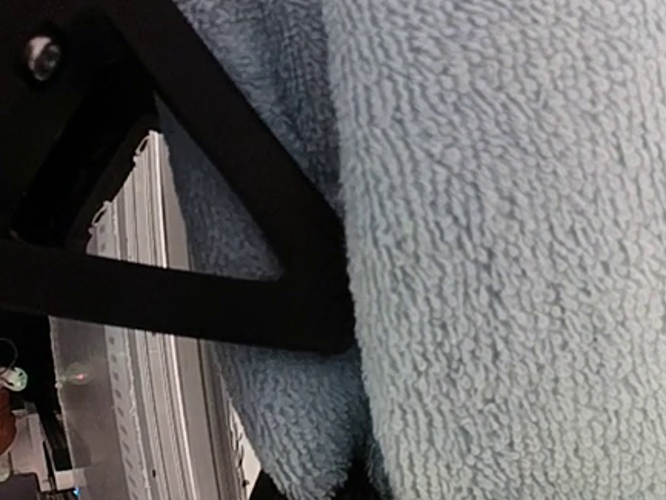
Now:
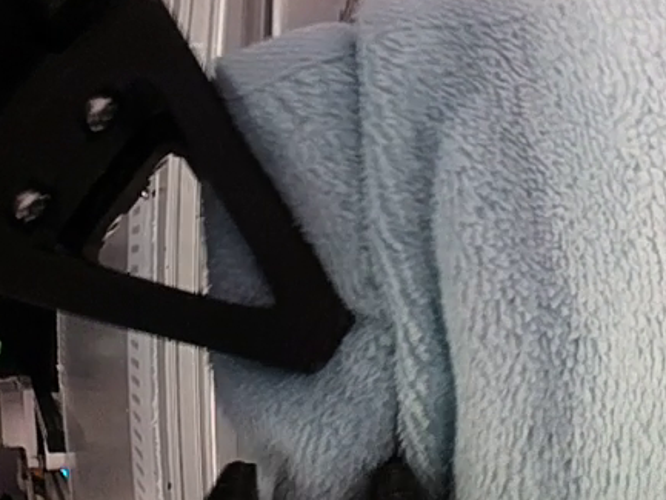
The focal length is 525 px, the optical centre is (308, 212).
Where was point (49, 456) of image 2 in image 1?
[58, 475]
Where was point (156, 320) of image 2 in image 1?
moved
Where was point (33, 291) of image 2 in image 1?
moved
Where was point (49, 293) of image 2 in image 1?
moved
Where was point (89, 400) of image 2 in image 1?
[85, 410]
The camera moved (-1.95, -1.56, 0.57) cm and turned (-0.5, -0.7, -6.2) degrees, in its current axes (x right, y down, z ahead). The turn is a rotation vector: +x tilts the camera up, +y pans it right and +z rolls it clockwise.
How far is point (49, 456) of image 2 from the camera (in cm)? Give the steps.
Match in image 1: (58, 475)
Lens distortion: too large to triangulate
Depth ≈ 58.7 cm
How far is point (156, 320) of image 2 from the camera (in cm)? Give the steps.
Match in image 1: it moved, so can't triangulate
Depth ≈ 9.4 cm
